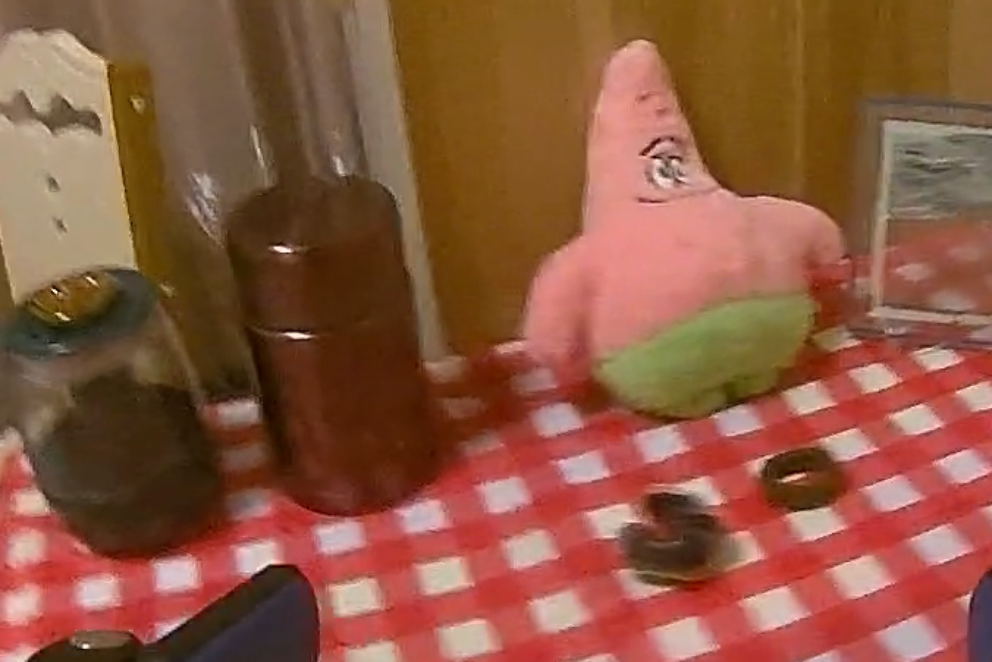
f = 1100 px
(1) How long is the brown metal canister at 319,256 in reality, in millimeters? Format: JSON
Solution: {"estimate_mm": 208}
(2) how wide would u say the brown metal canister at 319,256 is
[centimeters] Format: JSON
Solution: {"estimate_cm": 10.2}
